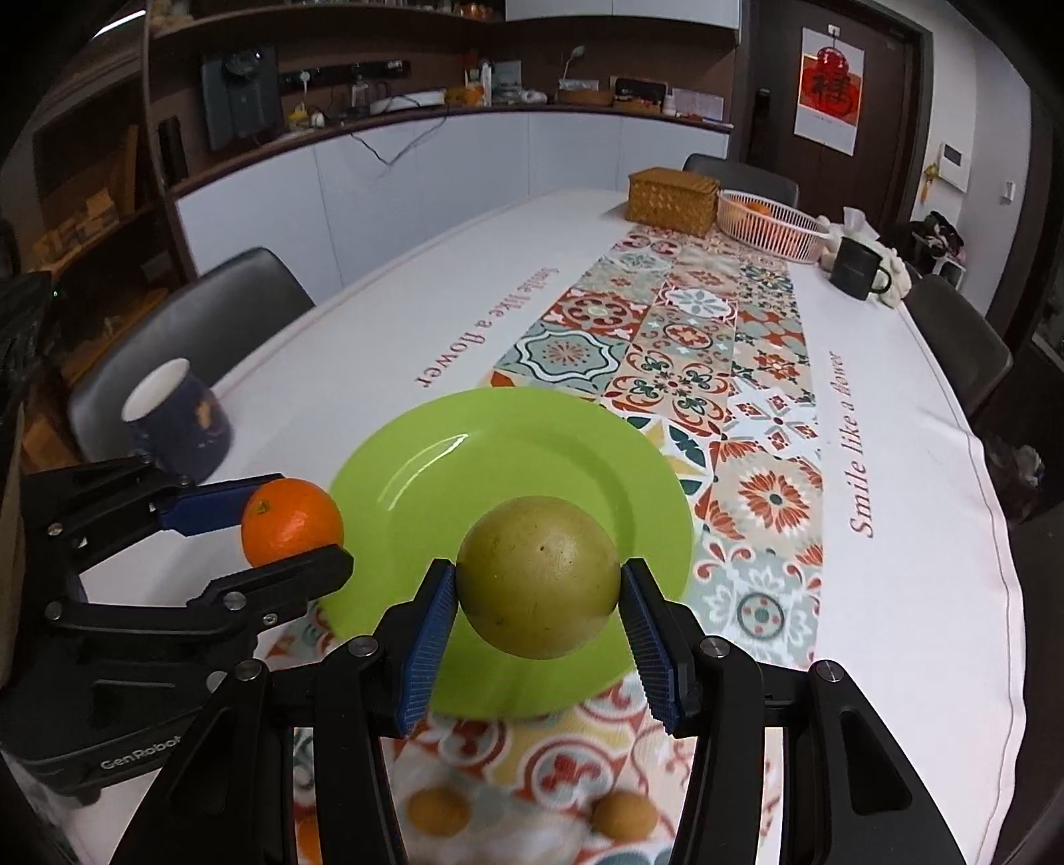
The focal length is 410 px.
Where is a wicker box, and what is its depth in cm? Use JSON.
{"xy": [673, 199], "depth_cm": 60.8}
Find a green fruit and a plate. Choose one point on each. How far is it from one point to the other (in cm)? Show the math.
Green fruit: at (537, 565), depth ≈ 9.9 cm
Plate: at (426, 476), depth ≈ 26.4 cm
Gap across the image ≈ 7.5 cm
Depth gap = 26.4 − 9.9 = 16.5 cm
Distance = √(gap across the image² + depth gap²) = √(7.5² + 16.5²) = 18.1 cm
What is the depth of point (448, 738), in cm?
16.3
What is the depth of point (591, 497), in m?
0.25
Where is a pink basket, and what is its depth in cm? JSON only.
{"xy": [792, 235], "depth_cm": 56.4}
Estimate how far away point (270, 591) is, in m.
0.10
